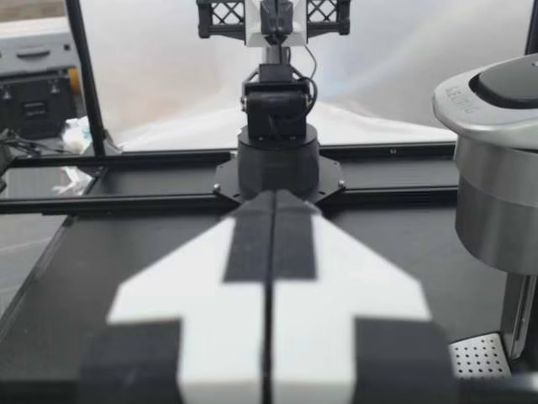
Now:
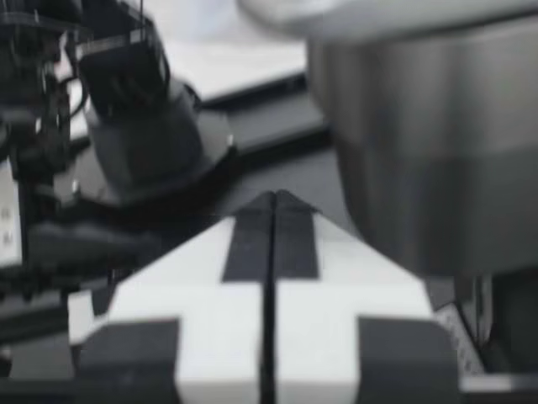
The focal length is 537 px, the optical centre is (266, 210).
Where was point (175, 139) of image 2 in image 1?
[302, 170]
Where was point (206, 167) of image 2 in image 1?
[319, 196]
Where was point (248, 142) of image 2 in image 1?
[353, 188]
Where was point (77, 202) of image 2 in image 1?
[213, 199]
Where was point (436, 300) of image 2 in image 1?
[481, 332]
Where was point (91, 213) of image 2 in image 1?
[221, 210]
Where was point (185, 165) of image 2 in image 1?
[303, 192]
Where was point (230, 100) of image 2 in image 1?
[343, 152]
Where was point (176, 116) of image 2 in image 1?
[308, 154]
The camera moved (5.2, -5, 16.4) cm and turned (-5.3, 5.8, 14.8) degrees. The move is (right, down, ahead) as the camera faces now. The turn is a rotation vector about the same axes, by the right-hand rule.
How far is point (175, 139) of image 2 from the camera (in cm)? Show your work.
In image 1: (302, 170)
Lens distortion: small
Without the rotation = (302, 170) rotated by (5.3, -5.8, -14.8) degrees = (230, 119)
Disparity in x = 230 - 175 = 55 px
Pixels from centre = 230 - 266 = -36 px
Depth = (focal length * move right - pixels from centre * move ahead) / disparity = (537 * 5.2 - (-36) * 16.4) / 55 = (2792.4 - (-590.4)) / 55 = 3382.8 / 55 = 61.5 cm
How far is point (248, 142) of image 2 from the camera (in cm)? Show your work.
In image 1: (353, 188)
Lens distortion: small
Without the rotation = (353, 188) rotated by (5.3, -5.8, -14.8) degrees = (284, 124)
Disparity in x = 284 - 248 = 36 px
Pixels from centre = 284 - 266 = 18 px
Depth = (focal length * move right - pixels from centre * move ahead) / disparity = (537 * 5.2 - 18 * 16.4) / 36 = (2792.4 - 295.2) / 36 = 2497.2 / 36 = 69.4 cm
